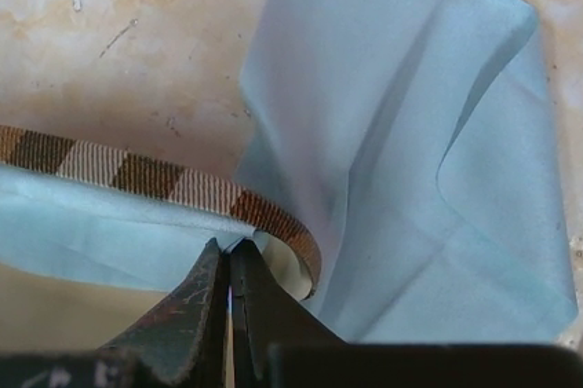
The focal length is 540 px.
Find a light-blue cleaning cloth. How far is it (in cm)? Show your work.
Pixel: (396, 92)
Opposite edges: (255, 136), (554, 136)
Size in the image = 554 - 255 = 299 px
Actual size ≈ 8.5 cm
Distance = focal length · actual size / size in the image = 540 · 8.5 / 299 = 15.4 cm
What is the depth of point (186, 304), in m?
0.097
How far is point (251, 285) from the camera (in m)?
0.107
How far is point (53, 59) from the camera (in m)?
0.202
